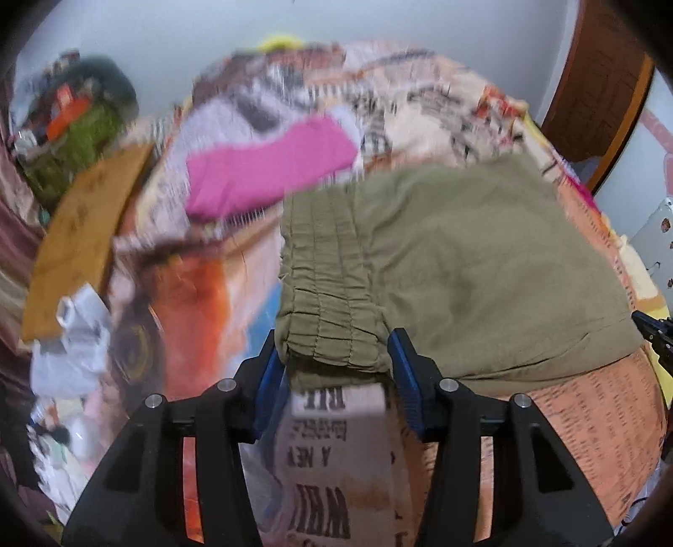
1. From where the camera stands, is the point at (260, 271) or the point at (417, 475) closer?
point at (417, 475)
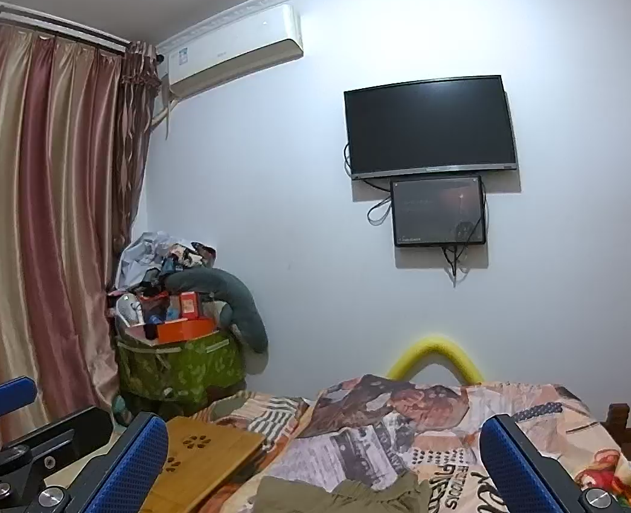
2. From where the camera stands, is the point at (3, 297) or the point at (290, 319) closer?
point at (3, 297)
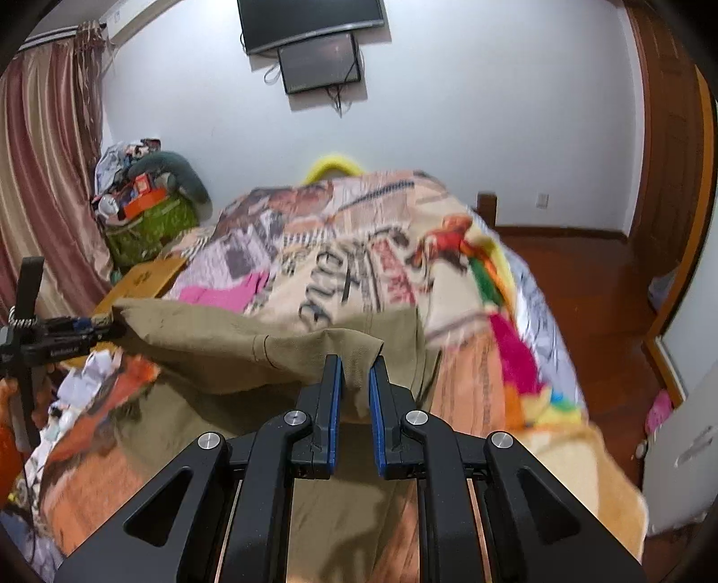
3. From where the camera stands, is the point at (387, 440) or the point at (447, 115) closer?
point at (387, 440)
